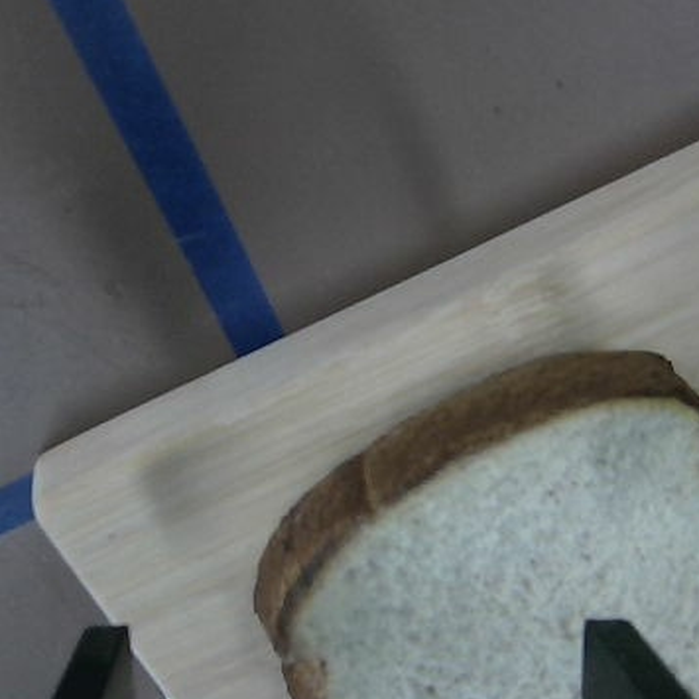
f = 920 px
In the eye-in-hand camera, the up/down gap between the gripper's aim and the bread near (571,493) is 2.7 cm up.
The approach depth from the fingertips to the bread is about 0.9 cm.
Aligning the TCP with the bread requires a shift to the right.
